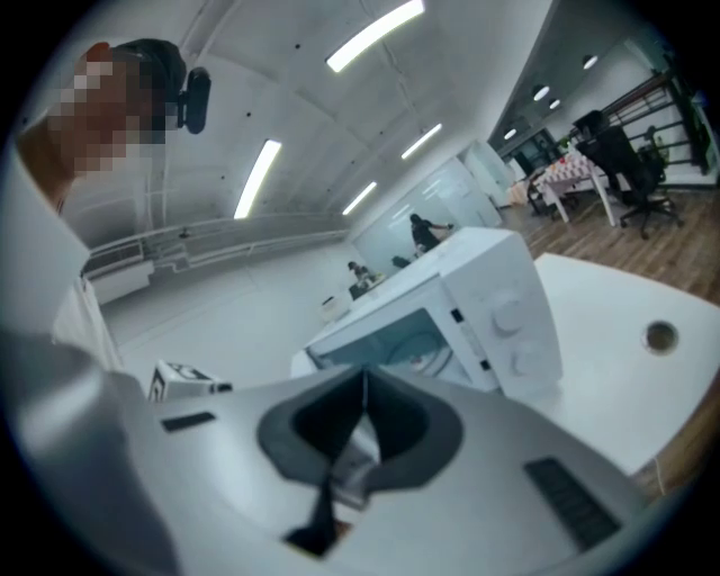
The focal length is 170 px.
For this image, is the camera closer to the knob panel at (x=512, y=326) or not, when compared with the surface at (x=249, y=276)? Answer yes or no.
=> yes
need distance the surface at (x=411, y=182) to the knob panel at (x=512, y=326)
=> 18 ft
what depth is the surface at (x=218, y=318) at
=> 8 ft
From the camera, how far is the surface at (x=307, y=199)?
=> 14 ft
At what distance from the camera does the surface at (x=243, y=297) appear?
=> 9 ft
